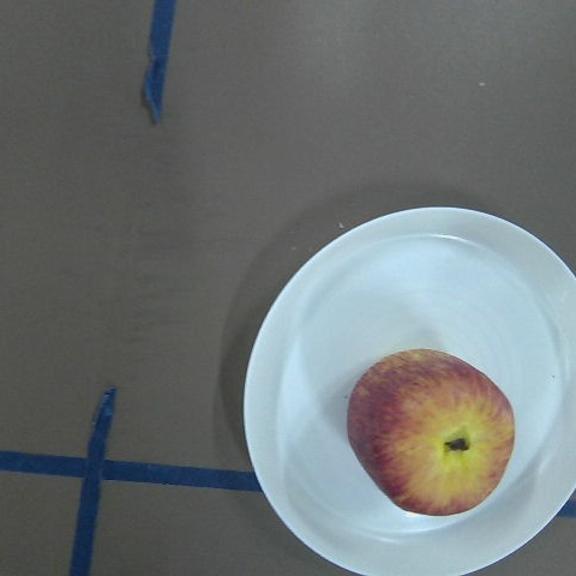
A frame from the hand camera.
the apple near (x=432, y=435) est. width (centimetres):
7.1
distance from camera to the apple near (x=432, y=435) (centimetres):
21.9
